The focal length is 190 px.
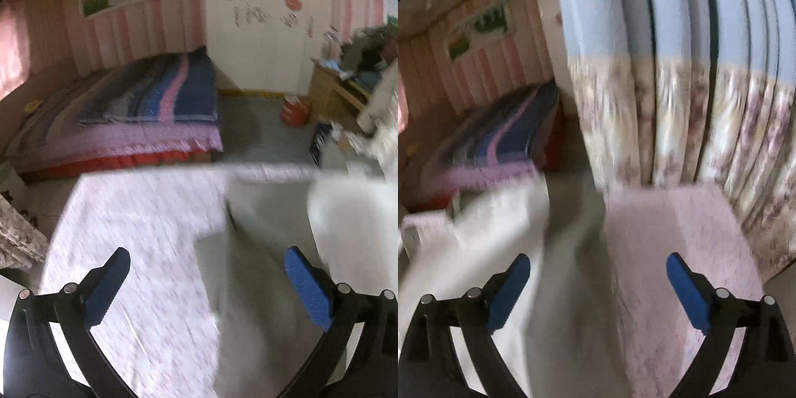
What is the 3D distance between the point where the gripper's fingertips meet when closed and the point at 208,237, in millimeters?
124

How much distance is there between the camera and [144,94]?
3.545 feet

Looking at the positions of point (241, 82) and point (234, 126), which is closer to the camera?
point (234, 126)

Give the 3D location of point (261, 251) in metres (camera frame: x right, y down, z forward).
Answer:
(0.081, 0.069, 0.228)

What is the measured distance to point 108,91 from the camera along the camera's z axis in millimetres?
1262

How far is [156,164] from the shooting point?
4.141 ft

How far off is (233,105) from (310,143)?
38.34 inches

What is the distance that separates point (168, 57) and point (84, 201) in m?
2.436

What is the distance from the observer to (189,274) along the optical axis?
22.8 cm

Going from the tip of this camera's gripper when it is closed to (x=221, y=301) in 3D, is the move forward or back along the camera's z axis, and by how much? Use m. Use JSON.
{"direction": "forward", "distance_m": 0.060}

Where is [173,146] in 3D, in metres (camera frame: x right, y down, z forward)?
(-0.159, -0.328, 1.134)

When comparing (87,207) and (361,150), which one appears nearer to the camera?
(87,207)

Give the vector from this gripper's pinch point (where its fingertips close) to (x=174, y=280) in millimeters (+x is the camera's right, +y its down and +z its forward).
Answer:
(-36, 70, 93)

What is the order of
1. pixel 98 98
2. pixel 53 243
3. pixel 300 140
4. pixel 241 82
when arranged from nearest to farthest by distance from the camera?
pixel 53 243
pixel 98 98
pixel 300 140
pixel 241 82

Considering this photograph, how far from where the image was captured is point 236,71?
190.1 centimetres

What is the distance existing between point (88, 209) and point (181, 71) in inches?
61.05

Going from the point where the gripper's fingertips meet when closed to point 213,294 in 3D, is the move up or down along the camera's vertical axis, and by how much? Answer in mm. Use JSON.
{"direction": "down", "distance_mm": 80}

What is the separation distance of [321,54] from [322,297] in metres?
2.752

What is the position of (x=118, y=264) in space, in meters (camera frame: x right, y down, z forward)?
(-0.043, 0.035, 0.091)

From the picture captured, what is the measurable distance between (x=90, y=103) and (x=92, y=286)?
1553mm

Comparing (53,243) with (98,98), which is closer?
(53,243)

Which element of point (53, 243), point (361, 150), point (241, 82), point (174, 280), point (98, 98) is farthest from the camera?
point (241, 82)

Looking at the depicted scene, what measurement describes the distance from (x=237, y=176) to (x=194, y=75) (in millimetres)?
1338

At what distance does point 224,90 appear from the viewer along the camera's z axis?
6.884ft

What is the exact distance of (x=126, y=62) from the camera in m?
2.216

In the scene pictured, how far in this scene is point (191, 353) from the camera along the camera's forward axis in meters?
0.166

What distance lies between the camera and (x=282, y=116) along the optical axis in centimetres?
170.9
